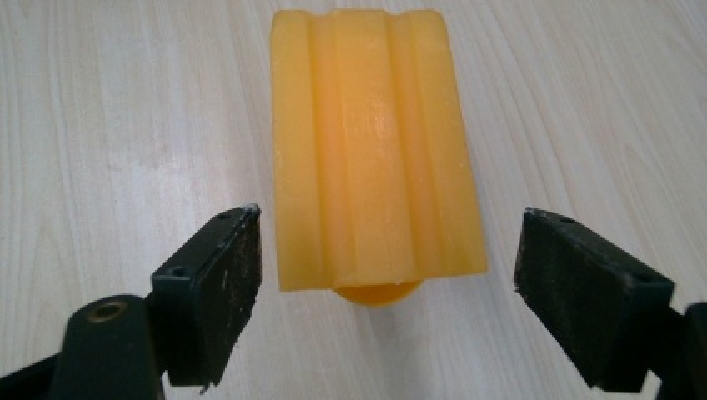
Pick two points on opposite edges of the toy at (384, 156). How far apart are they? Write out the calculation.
Physical span ≈ 7.0 cm
Edge pixels: (274, 160), (467, 153)
Span in the image = √((467 − 274)² + (160 − 153)²) = 193 px
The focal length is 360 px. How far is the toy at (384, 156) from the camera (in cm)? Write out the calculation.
Distance from the camera = focal length × physical span ÷ span in the image = 360 × 7.0 ÷ 193 = 13.1 cm
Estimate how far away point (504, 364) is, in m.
0.199
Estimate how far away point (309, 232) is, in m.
0.122
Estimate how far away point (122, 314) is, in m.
0.061
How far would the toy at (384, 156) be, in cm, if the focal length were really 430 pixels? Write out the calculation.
Distance from the camera = focal length × physical span ÷ span in the image = 430 × 7.0 ÷ 193 = 15.6 cm
